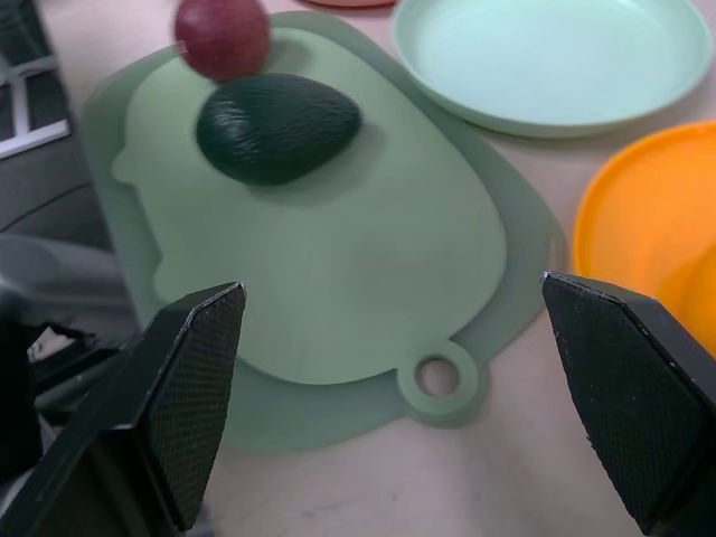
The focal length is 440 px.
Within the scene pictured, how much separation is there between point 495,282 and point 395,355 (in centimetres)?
5.8

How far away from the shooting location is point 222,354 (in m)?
0.084

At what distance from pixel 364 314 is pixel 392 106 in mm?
142

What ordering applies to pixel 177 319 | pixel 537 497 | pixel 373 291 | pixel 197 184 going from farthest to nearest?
pixel 197 184, pixel 373 291, pixel 537 497, pixel 177 319

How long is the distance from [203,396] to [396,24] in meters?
0.298

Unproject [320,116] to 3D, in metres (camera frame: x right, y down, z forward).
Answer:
(-0.016, -0.078, 0.229)

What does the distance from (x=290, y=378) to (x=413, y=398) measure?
0.052 m

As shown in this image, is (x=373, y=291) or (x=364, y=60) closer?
(x=373, y=291)

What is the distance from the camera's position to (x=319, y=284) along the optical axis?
21.2 cm

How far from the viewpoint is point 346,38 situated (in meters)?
0.316

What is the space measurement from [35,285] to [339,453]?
37.3cm

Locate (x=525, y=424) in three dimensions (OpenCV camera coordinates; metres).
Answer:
(0.068, 0.062, 0.172)

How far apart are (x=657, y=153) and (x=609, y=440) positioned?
202 millimetres

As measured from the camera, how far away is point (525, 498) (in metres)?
0.159

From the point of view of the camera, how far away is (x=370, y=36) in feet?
1.039

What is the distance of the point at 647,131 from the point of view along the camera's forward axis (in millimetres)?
241

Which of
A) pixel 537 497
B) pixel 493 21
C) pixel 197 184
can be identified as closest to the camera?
pixel 537 497

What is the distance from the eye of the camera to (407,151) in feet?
0.829

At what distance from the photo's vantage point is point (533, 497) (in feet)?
0.522

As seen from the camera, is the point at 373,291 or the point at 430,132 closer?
the point at 373,291

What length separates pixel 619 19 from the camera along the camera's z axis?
297mm

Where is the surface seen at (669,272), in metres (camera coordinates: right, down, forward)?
(0.142, 0.002, 0.196)
